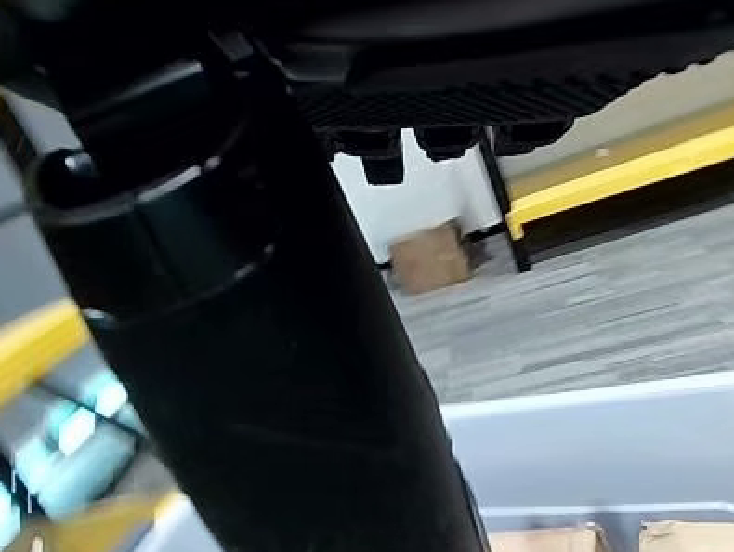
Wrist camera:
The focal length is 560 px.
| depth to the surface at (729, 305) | 1034 mm. |
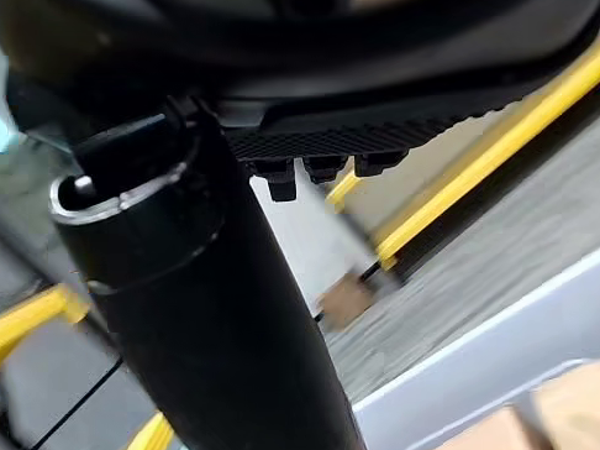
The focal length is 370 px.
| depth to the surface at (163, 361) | 66 mm. |
